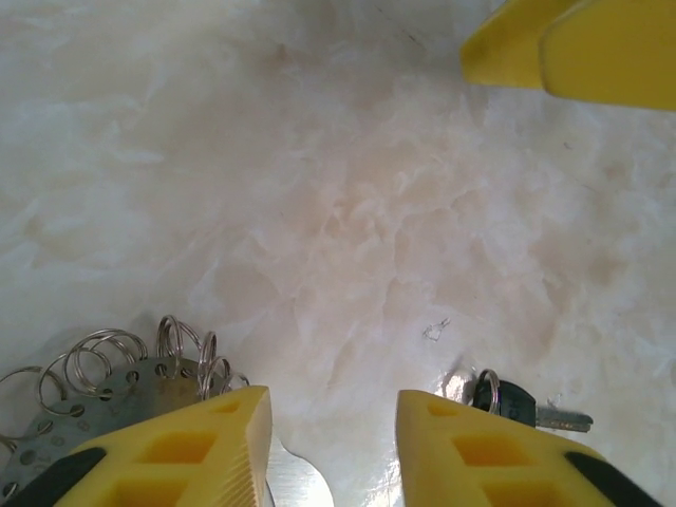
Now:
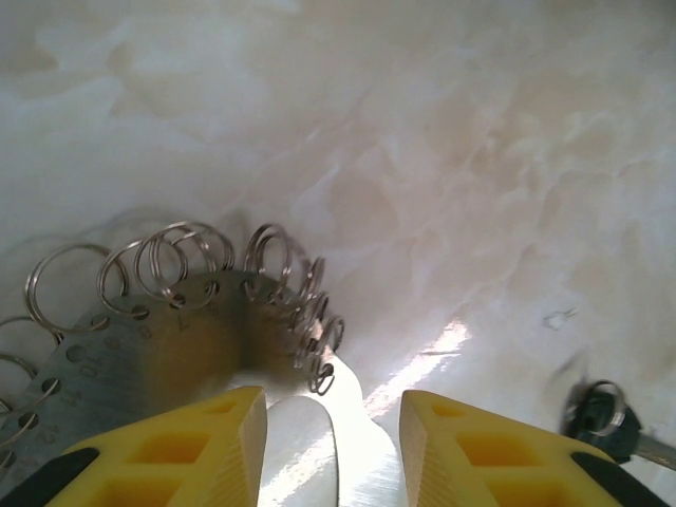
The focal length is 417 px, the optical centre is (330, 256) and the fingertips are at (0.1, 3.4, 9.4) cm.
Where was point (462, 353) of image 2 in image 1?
[358, 379]
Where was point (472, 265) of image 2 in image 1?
[348, 307]
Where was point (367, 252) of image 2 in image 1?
[256, 319]
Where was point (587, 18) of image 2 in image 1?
[389, 104]
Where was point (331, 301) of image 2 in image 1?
[231, 363]
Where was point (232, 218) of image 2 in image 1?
[141, 319]
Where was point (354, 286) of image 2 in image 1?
[251, 348]
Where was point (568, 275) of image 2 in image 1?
[433, 293]
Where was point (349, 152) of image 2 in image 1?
[224, 248]
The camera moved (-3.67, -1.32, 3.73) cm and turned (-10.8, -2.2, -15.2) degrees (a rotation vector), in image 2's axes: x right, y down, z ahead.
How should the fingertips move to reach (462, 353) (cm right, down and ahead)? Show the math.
Same point in image 1: (358, 379)
Lens distortion: small
Without the rotation = (358, 379) rotated by (10.8, 2.2, 15.2) degrees = (351, 303)
Disparity in x = 351 - 462 = -111 px
Pixels from centre = 351 - 330 = 21 px
Depth = (focal length * move right - pixels from centre * move ahead) / disparity = (417 * (-3.67) - 21 * 3.73) / (-111) = (-1530.39 - 78.33) / (-111) = -1608.72 / (-111) = 14.5 cm
Right of the camera = (x - centre x) * depth / focal length = (462 - 330) * 14.5 / 417 = 4.6 cm
Down from the camera = (y - centre y) * depth / focal length = (353 - 256) * 14.5 / 417 = 3.4 cm
Offset = (right, down, depth) - fingertips = (4.6, 3.4, 14.5) - (0.1, 3.4, 9.4) = (4.5, 0.0, 5.1) cm
Between the fingers? no
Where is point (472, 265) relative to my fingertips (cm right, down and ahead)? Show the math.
Same point in image 1: (348, 307)
Lens distortion: small
Without the rotation = (348, 307) rotated by (10.8, 2.2, 15.2) degrees = (360, 234)
Disparity in x = 360 - 472 = -112 px
Pixels from centre = 360 - 330 = 30 px
Depth = (focal length * move right - pixels from centre * move ahead) / disparity = (417 * (-3.67) - 30 * 3.73) / (-112) = (-1530.39 - 111.9) / (-112) = -1642.29 / (-112) = 14.7 cm
Right of the camera = (x - centre x) * depth / focal length = (472 - 330) * 14.7 / 417 = 5.0 cm
Down from the camera = (y - centre y) * depth / focal length = (265 - 256) * 14.7 / 417 = 0.3 cm
Offset = (right, down, depth) - fingertips = (5.0, 0.3, 14.7) - (0.1, 3.4, 9.4) = (4.9, -3.1, 5.3) cm
Between the fingers? no
